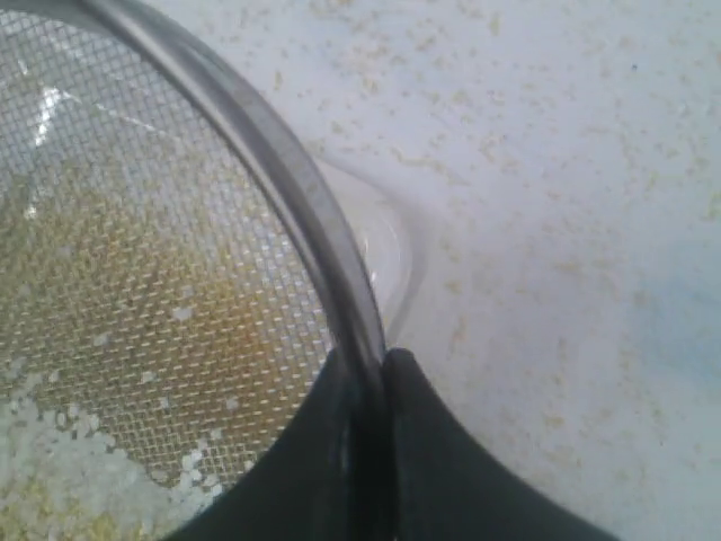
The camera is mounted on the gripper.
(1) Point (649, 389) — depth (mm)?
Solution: Approximately 226 mm
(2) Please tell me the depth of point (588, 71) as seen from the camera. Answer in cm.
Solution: Approximately 21.3 cm
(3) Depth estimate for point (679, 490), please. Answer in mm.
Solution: Approximately 231 mm
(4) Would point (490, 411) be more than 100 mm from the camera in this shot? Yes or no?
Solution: Yes
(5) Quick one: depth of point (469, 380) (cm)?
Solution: Approximately 22.4 cm
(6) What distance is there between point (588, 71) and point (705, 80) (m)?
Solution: Approximately 0.046 m
